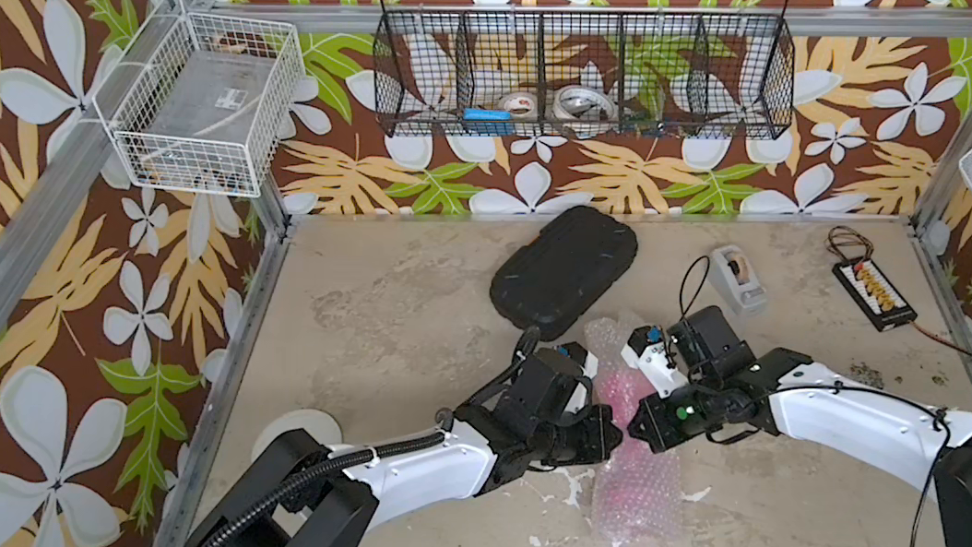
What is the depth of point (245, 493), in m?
0.48
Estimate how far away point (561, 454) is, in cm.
77.2
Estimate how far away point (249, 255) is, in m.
1.20
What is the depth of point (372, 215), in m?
1.27
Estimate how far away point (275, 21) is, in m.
0.92
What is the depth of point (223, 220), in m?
1.10
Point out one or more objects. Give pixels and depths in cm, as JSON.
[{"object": "black hard plastic case", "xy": [549, 277], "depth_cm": 110.4}, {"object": "black wire basket", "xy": [464, 61], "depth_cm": 98.3}, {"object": "black battery holder with wires", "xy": [850, 252], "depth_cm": 115.2}]
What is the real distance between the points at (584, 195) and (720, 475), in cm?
56.6
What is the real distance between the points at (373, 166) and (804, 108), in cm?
73.6
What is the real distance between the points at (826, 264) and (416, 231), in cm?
73.4
